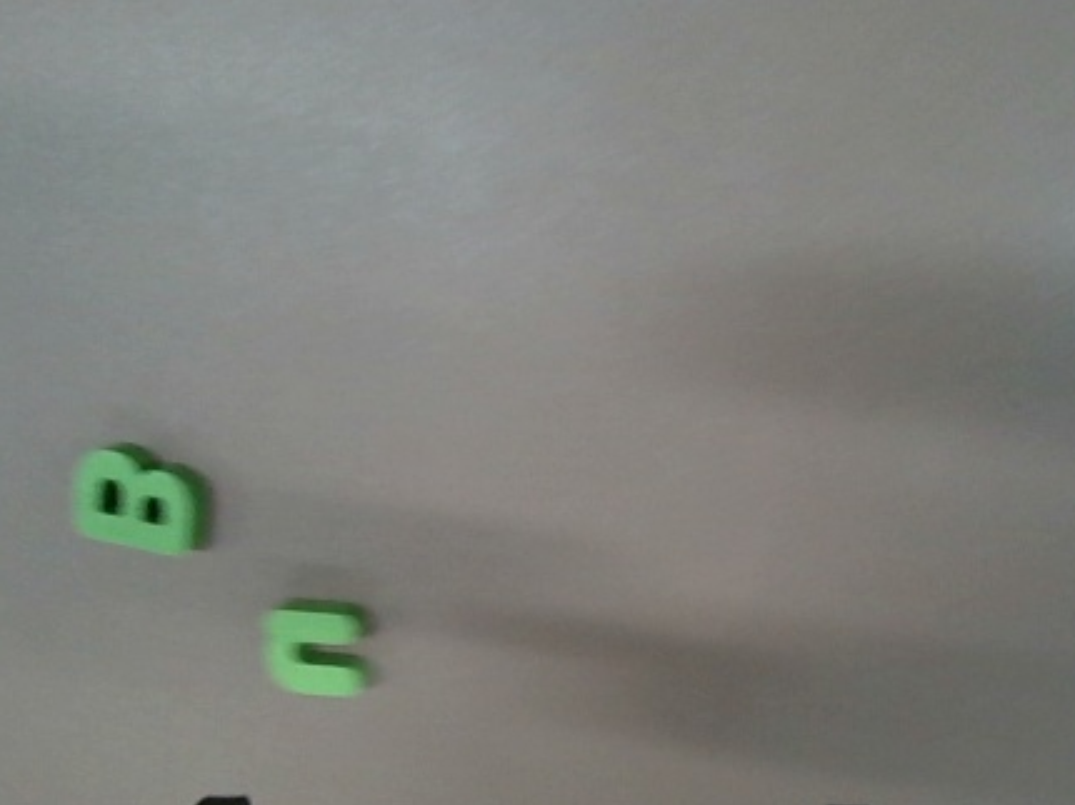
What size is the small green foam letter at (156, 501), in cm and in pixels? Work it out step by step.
Actual span: about 3.5 cm
Edges: (72, 483), (209, 513)
Span in pixels = sqrt((209 - 72)^2 + (513 - 483)^2) = 140 px
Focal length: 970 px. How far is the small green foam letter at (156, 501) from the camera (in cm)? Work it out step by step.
Depth = focal length * actual span / span in pixels = 970 * 3.5 / 140 = 24.2 cm
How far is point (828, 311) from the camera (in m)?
0.219
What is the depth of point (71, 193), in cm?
23.4
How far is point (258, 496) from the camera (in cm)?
24.8
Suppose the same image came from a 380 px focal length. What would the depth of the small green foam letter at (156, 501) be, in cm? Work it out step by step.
Depth = focal length * actual span / span in pixels = 380 * 3.5 / 140 = 9.5 cm
